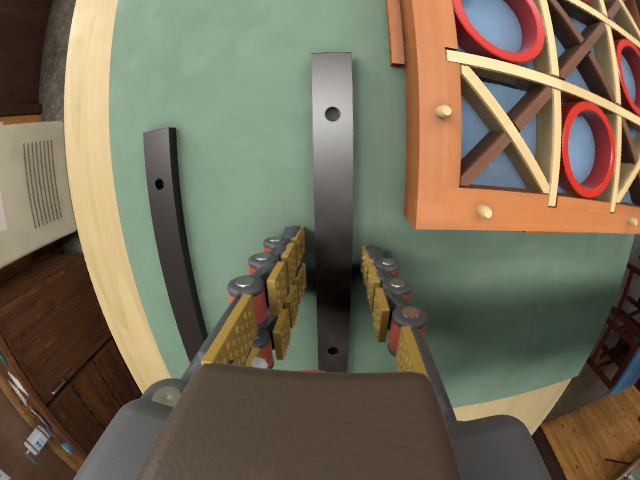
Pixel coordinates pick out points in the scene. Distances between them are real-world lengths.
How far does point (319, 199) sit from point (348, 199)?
1.8 centimetres

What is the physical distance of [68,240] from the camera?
1.185 metres

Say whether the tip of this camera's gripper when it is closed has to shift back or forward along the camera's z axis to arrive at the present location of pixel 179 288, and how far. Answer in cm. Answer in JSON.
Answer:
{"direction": "forward", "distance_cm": 2.9}

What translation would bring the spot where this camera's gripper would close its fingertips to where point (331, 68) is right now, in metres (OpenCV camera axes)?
(-0.001, -0.119, -0.028)

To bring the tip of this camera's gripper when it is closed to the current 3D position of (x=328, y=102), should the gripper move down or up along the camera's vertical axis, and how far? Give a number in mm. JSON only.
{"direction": "up", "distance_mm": 99}

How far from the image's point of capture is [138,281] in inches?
8.32

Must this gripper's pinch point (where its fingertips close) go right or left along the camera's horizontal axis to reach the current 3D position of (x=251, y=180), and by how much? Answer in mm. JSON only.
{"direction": "left", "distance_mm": 53}

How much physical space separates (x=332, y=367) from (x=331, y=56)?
0.739 feet

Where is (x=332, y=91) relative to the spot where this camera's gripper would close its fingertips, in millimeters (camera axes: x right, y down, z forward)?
(0, -105, -23)

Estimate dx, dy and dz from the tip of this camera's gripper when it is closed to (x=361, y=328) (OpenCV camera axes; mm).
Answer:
(25, 51, 40)

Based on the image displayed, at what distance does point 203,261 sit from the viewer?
0.198 m

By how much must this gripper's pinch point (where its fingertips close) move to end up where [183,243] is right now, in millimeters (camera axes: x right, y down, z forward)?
(-109, -16, 20)

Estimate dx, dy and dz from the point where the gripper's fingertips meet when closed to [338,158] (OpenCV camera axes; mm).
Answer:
(3, -67, -10)

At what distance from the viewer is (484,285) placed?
18.8 centimetres

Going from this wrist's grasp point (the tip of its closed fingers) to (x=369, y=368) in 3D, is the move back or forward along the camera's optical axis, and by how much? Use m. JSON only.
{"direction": "forward", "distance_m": 0.054}

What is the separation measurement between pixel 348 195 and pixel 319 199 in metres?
0.018

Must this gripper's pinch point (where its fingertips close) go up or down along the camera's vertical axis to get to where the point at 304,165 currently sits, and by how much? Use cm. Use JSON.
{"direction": "up", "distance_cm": 6.6}

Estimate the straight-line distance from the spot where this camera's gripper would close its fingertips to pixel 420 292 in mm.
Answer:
75

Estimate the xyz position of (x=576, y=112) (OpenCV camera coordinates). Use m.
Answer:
(0.168, -0.083, 0.110)

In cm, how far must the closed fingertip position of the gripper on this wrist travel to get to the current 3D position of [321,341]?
6.9
